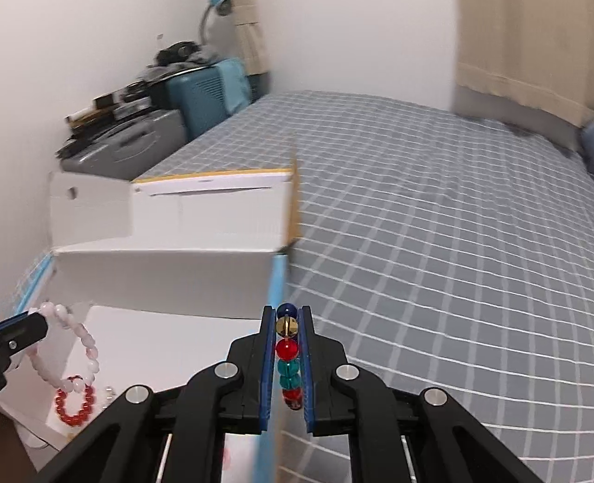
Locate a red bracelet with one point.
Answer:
(73, 400)

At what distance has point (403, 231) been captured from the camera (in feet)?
1.639

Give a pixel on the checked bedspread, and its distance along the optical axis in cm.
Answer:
(444, 244), 46.4 cm

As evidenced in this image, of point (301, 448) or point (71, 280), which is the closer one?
point (301, 448)

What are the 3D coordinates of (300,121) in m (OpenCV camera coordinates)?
(0.013, -0.432, 0.967)

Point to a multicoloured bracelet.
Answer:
(287, 351)

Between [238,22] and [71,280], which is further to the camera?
[238,22]

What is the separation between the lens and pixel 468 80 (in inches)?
29.50

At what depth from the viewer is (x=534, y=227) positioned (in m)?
0.492

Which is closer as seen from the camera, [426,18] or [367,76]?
[426,18]

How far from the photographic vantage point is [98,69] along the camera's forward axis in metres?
0.737

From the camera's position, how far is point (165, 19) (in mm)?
877

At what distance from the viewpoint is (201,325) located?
1.160ft

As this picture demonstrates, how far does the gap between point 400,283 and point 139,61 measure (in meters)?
1.237

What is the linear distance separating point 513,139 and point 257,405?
113.1 cm

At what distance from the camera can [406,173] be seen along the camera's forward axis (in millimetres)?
676

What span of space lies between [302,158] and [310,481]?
2.387 feet

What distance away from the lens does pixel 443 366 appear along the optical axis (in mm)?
285

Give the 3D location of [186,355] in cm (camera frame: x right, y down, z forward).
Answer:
(-13.9, 14.3, 32.0)

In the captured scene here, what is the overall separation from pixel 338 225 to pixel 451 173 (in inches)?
15.85
